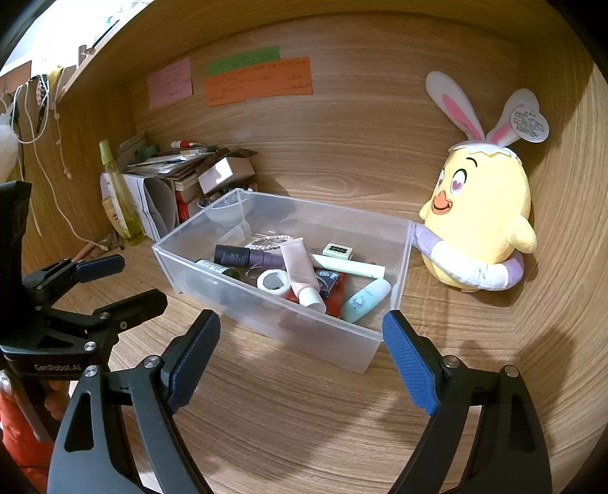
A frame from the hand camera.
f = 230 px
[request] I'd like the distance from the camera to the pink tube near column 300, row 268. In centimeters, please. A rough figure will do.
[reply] 25
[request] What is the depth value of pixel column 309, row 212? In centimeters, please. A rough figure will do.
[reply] 30
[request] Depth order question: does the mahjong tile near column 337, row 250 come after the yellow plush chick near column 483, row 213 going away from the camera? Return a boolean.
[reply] true
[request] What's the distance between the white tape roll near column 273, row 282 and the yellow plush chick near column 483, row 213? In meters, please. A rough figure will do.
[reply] 0.23
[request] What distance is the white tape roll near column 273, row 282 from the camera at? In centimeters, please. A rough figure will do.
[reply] 26
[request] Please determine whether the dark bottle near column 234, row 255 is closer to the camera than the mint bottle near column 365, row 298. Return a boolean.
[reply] false
